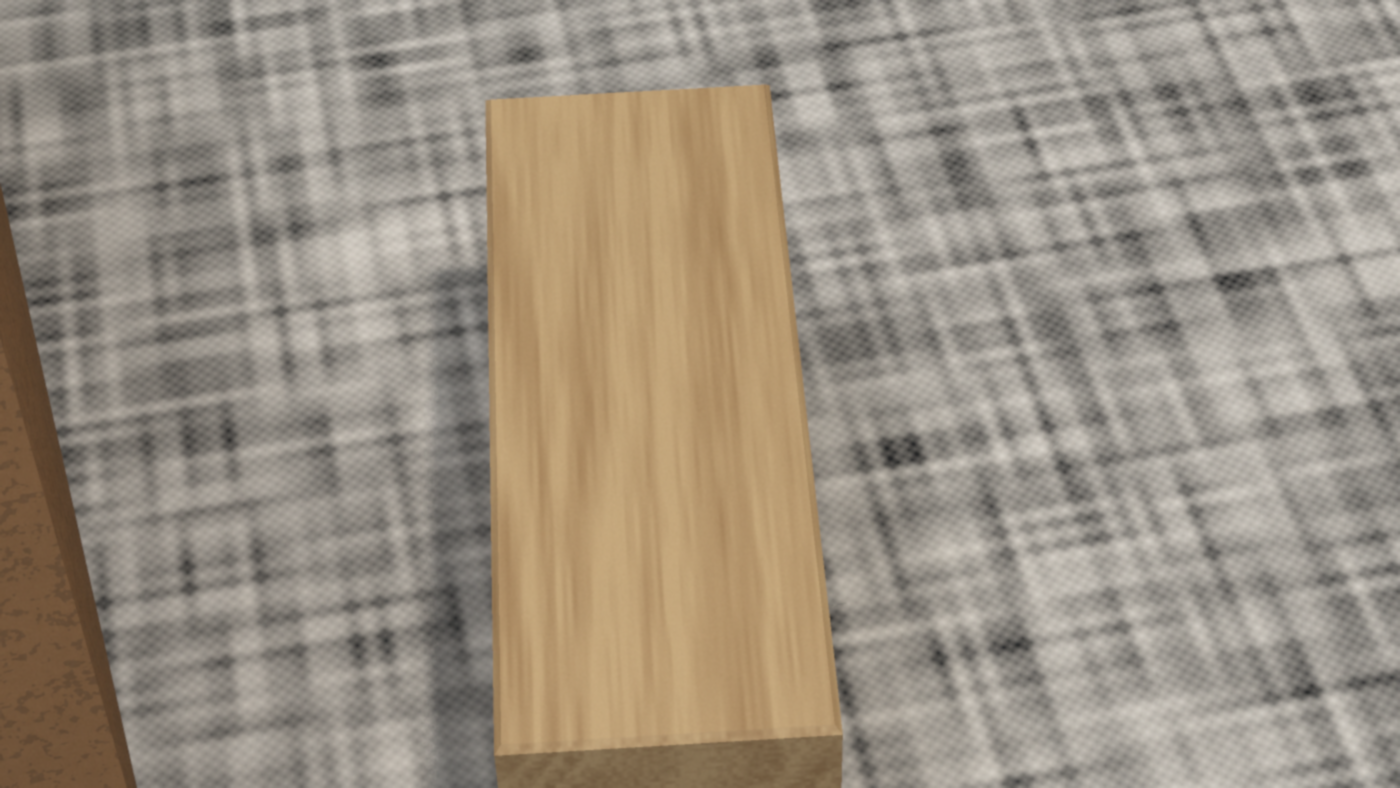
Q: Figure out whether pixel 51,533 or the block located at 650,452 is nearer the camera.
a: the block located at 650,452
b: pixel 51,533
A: b
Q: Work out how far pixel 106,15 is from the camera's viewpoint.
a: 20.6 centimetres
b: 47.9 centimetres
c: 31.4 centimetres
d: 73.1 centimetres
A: d
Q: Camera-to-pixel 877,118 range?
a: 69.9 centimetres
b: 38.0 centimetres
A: a
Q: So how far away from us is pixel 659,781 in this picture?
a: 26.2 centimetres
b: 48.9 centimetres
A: b
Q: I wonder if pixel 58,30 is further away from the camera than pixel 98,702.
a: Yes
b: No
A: a
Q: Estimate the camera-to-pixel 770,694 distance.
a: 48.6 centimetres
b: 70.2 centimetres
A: a
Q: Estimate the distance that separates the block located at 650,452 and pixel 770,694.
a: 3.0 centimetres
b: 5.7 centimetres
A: b
